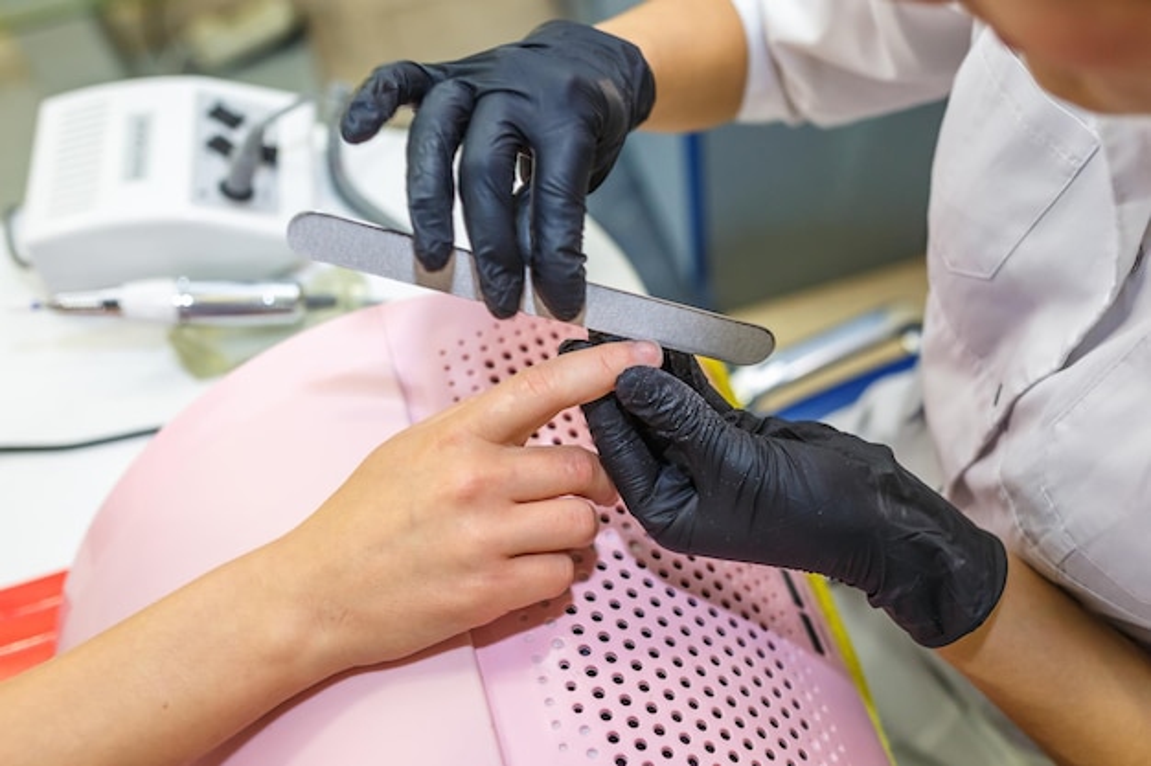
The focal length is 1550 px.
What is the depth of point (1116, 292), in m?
0.567
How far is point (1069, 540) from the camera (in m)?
0.577
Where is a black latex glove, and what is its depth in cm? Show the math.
Position in the image: (793, 502)
Endpoints: (587, 406), (999, 594)
Size in the image = sqrt((999 - 587)^2 + (594 - 406)^2) = 453 px
Physical size ≈ 15.7 cm
Distance = focal length * physical size / size in the image = 1550 * 15.7 / 453 = 53.7 cm
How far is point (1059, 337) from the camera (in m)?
0.583
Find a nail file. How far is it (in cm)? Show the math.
Position in the image: (467, 285)
Endpoints: (287, 234), (773, 348)
Size in the image = sqrt((773 - 287)^2 + (348 - 234)^2) = 499 px
Physical size ≈ 17.6 cm
Distance = focal length * physical size / size in the image = 1550 * 17.6 / 499 = 54.7 cm
